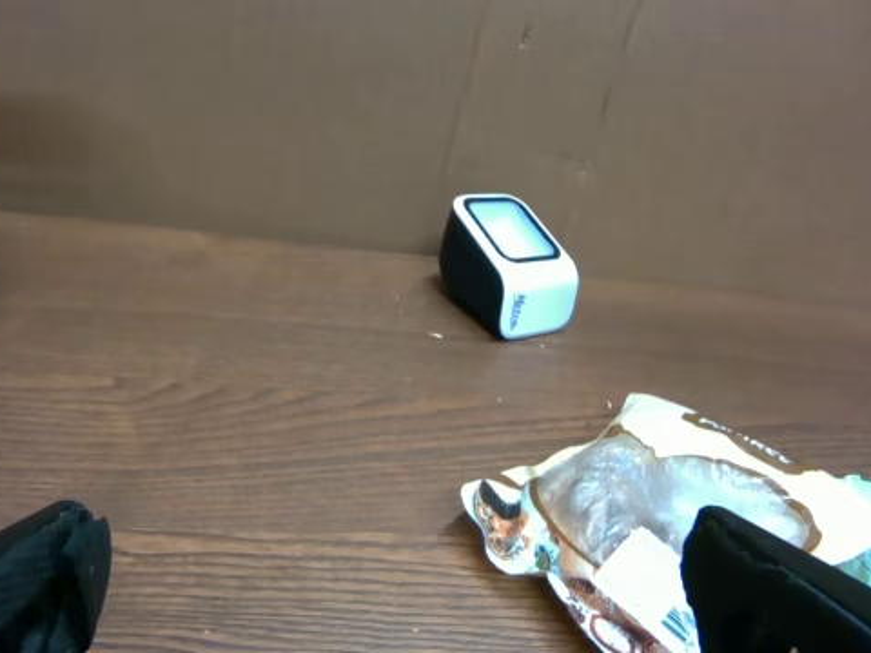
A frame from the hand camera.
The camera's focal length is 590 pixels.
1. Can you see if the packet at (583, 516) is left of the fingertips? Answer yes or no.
no
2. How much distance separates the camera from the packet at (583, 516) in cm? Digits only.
30.3
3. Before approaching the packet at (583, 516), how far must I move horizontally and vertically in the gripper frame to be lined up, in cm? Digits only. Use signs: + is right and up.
10.5, -14.8
